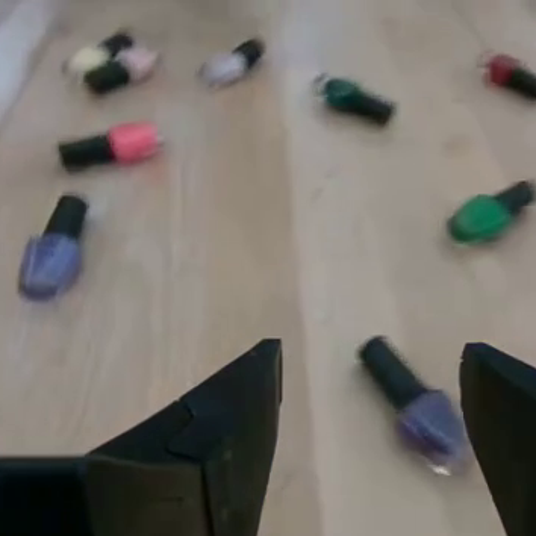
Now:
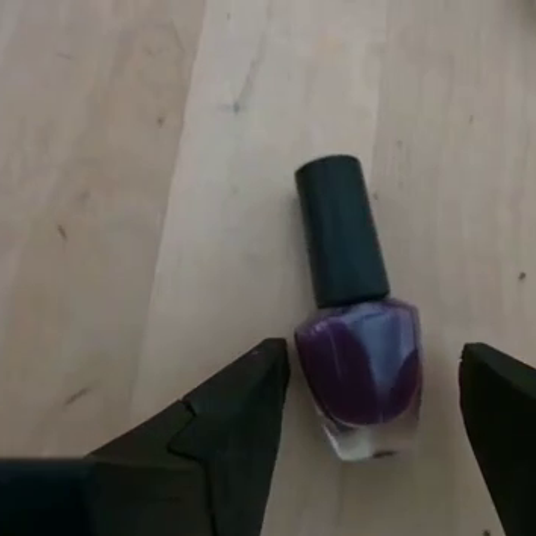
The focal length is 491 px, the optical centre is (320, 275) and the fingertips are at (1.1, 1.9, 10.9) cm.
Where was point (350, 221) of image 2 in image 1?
[398, 363]
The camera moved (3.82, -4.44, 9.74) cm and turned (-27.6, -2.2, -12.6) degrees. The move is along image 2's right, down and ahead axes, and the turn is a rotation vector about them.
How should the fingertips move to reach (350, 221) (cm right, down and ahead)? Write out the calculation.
Match in image 1: (398, 363)
Lens distortion: small
Corrected for the turn = (398, 363) rotated by (27.6, 2.2, 12.6) degrees = (425, 141)
Shift in y = 141 - 221 = -80 px
Pixels from centre = 141 - 275 = -134 px
Depth = (focal length * move down - pixels from centre * move ahead) / shift = (491 * (-4.44) - (-134) * 9.74) / (-80) = (-2180.04 - (-1305.16)) / (-80) = -874.88 / (-80) = 10.9 cm
Right of the camera = (x - centre x) * depth / focal length = (350 - 320) * 10.9 / 491 = 0.7 cm
Down from the camera = (y - centre y) * depth / focal length = (221 - 275) * 10.9 / 491 = -1.2 cm
From the fingertips = (right, down, depth) - fingertips = (0.7, -1.2, 10.9) - (1.1, 1.9, 10.9) = (-0.4, -3.1, 0.0) cm
Would closing now pinch that exact spot? no
